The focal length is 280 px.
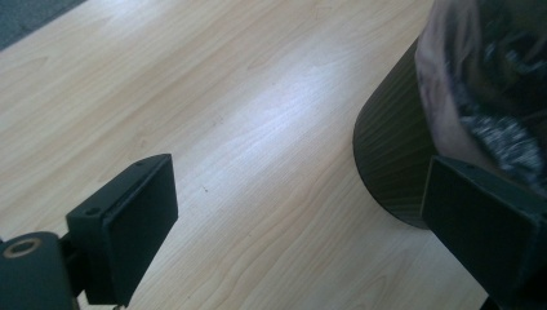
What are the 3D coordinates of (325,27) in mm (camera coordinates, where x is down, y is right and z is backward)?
(-175, 74, -384)

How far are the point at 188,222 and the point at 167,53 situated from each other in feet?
0.698

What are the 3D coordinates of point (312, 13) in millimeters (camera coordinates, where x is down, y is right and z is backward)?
(-197, 57, -388)

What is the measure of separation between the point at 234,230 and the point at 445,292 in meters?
0.247

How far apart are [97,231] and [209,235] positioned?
10.12 inches

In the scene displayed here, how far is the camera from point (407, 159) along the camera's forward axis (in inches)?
9.44

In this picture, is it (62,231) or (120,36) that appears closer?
(62,231)

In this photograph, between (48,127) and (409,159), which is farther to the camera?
(48,127)

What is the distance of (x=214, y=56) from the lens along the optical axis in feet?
1.176

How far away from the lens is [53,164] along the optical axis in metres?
0.308

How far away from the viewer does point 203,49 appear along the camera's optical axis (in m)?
0.359

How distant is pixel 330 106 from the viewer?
355 mm

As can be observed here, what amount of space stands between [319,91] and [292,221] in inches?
6.59

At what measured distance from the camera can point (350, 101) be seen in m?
0.359

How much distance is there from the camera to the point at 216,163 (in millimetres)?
325

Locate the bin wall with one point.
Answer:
[387, 149]

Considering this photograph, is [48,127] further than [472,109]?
Yes

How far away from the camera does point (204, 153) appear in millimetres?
327
